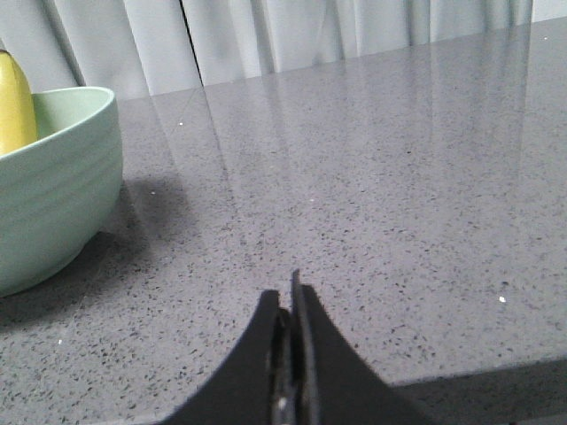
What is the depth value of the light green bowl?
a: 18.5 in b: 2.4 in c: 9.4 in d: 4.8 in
c
